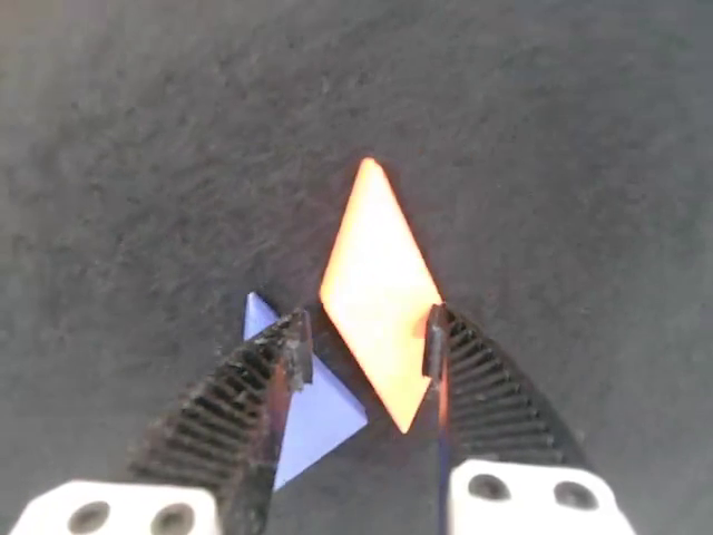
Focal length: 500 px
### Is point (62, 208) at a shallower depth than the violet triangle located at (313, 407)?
Yes.

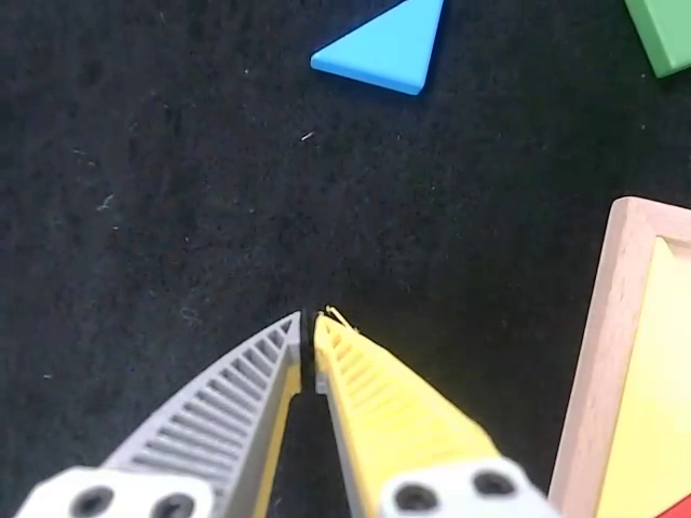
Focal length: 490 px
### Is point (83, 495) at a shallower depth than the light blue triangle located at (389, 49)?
Yes.

